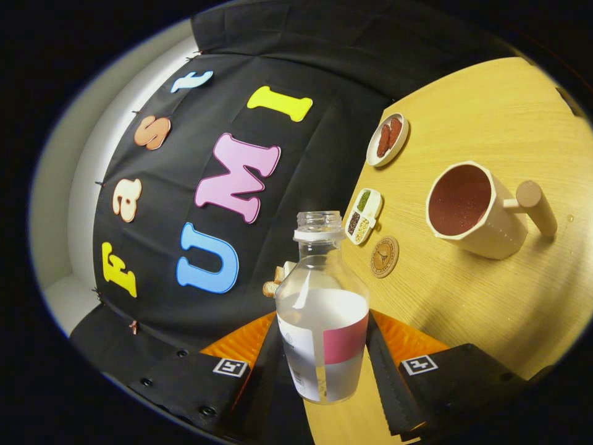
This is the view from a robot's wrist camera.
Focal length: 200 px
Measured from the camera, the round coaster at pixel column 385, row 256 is 16.1 inches away.
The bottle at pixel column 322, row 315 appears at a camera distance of 3.9 inches.
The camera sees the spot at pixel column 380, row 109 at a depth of 31.9 inches.
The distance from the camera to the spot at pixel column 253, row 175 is 30.4 inches.
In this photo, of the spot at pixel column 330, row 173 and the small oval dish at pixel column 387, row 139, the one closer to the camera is the small oval dish at pixel column 387, row 139.
